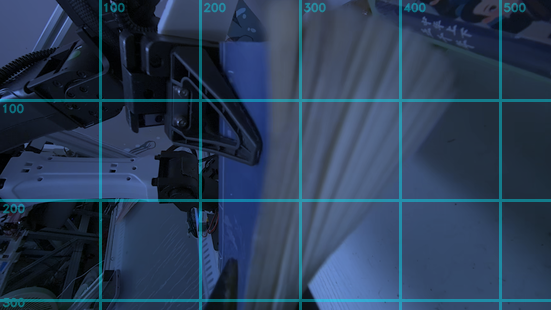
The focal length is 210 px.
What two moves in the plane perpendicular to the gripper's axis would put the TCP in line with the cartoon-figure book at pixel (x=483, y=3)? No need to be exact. Right 157 mm, up 104 mm.
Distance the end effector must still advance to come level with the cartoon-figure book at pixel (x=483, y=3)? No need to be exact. 110 mm.
